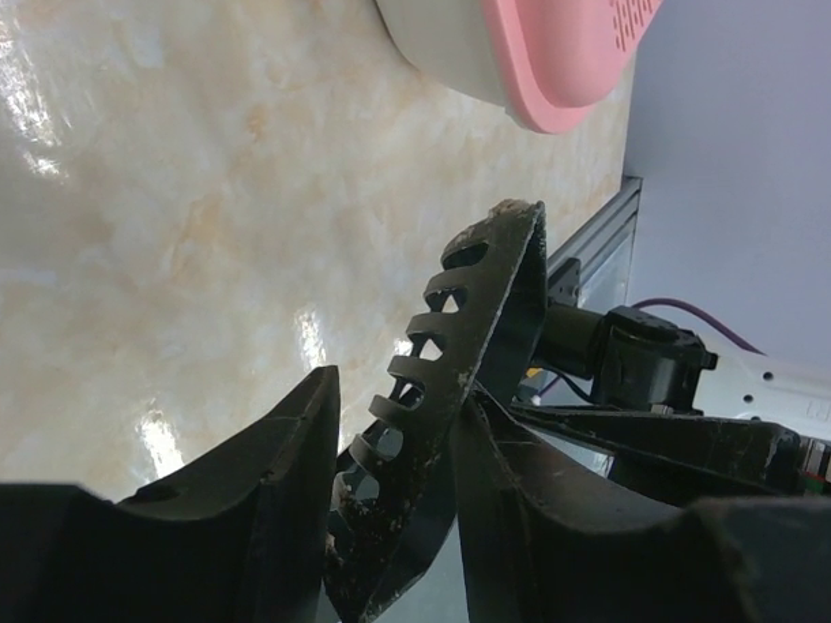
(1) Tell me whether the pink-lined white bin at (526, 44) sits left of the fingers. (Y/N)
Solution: N.
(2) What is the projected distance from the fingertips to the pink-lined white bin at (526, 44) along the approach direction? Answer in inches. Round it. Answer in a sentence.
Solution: For the fingertips to be even with the pink-lined white bin at (526, 44), the arm must advance 6in.
